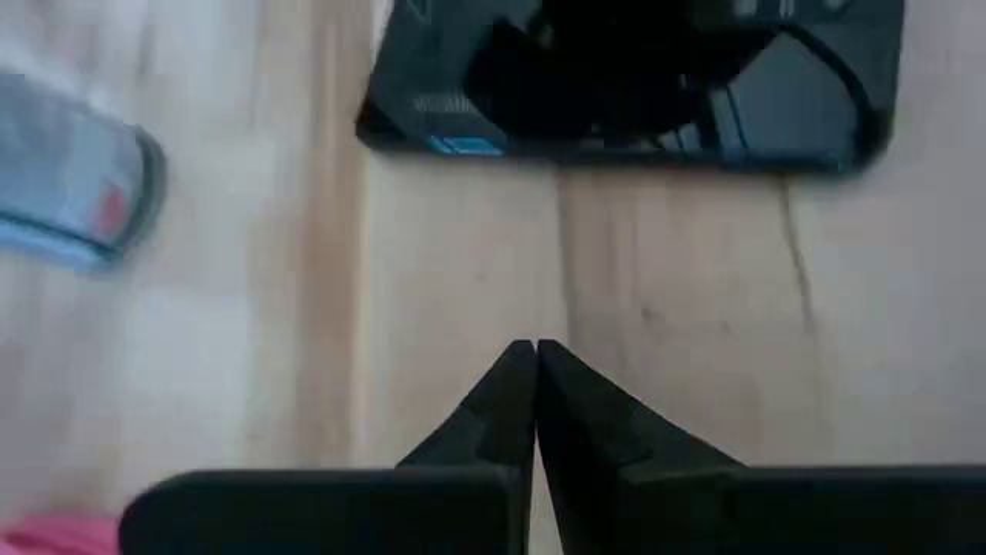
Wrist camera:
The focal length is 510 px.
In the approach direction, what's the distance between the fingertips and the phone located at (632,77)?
About 0.059 m
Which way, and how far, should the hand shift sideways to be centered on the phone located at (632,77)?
Right by 0.031 m
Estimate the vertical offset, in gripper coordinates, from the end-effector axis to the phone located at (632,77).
Up by 0.059 m
